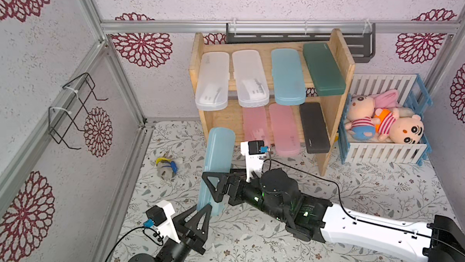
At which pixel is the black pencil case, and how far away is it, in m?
(315, 132), 0.896 m
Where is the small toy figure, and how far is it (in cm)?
(166, 169), 101.8 cm
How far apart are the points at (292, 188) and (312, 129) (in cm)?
39.8
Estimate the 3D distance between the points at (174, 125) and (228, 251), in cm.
60.1
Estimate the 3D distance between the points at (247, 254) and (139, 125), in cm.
76.9
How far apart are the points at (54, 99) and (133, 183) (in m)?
0.400
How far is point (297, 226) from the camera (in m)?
0.557
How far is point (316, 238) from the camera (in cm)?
57.0
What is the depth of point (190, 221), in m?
0.637
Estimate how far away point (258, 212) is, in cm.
96.4
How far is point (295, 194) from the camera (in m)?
0.547
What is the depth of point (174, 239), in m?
0.605
